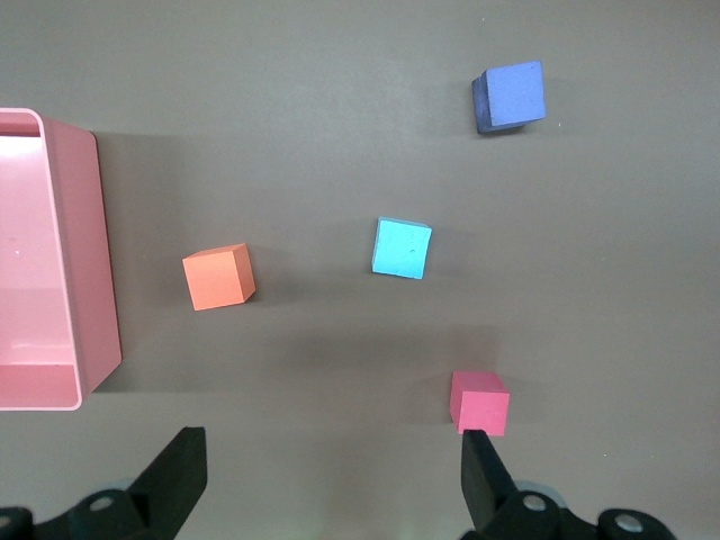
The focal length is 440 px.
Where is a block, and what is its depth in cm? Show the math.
Location: (509, 92)
Endpoints: (475, 102), (544, 91)
Apparent size = √((544 - 475)² + (102 - 91)²) = 70 px
Real size ≈ 7.3 cm
Distance = focal length × real size / apparent size = 440 × 7.3 / 70 = 45.9 cm
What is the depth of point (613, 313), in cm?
57.2
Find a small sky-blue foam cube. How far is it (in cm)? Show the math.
Location: (401, 241)
Endpoints: (374, 244), (427, 252)
Apparent size = √((427 - 374)² + (252 - 244)²) = 54 px
Real size ≈ 6.0 cm
Distance = focal length × real size / apparent size = 440 × 6.0 / 54 = 48.9 cm
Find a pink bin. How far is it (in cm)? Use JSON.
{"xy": [48, 340], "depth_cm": 57.4}
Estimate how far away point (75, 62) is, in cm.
50.5
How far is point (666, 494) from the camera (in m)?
0.631
